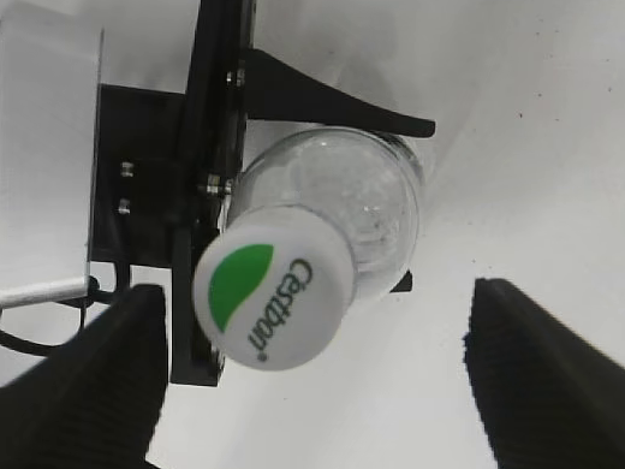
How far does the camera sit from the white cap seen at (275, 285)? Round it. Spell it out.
Twelve centimetres
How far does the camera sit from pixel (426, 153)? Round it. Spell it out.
Twenty-seven centimetres
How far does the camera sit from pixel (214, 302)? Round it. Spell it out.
Twelve centimetres
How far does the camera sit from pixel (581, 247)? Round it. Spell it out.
Twenty-seven centimetres
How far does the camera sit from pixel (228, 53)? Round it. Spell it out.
Twenty-one centimetres
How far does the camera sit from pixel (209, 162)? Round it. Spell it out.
Twenty-one centimetres
